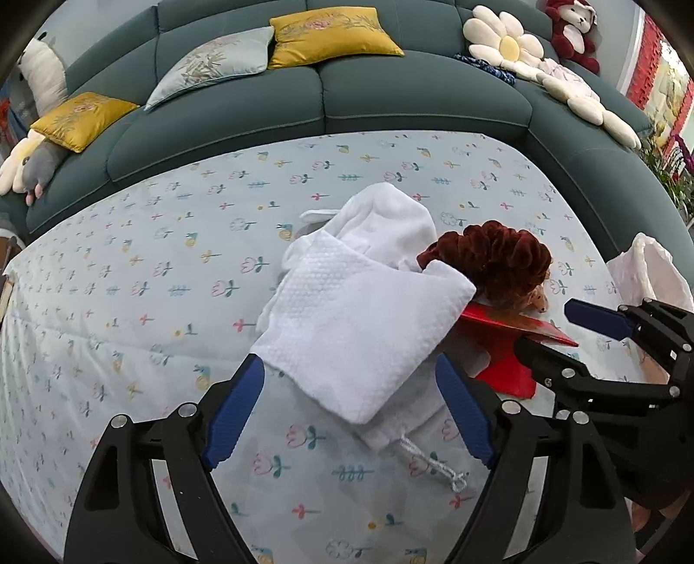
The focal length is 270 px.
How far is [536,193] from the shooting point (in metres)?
0.254

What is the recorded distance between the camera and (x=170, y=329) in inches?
6.99

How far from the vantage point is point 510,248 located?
0.140 metres

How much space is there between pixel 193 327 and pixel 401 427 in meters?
0.164

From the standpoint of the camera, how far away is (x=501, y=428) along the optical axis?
67 millimetres

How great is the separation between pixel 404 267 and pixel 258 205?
0.153m

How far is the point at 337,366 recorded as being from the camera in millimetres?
146

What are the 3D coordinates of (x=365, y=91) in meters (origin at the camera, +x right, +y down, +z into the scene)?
(0.044, -0.491, 0.562)

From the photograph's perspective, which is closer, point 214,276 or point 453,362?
point 453,362

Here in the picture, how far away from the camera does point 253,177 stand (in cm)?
26.6

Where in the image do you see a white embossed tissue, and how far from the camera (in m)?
(347, 321), 0.158 m

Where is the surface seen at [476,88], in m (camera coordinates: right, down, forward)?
(0.388, -0.587, 0.582)

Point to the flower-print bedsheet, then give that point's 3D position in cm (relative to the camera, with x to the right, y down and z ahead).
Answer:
(129,269), at (-22.4, -1.3, 20.7)

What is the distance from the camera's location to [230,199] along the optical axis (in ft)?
0.817

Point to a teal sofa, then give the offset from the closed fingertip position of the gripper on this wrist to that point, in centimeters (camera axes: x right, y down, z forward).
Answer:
[390,100], offset (11.1, -50.9, 44.4)

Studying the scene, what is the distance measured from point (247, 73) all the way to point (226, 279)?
73.2cm

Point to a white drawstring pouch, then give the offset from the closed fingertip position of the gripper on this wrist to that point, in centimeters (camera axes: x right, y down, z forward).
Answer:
(394, 421), offset (2.9, 5.1, 1.7)

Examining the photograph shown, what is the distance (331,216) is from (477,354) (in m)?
0.157

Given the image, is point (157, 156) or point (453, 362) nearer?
point (453, 362)

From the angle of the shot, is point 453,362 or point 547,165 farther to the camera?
point 547,165

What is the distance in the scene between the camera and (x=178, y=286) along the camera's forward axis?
0.647 ft
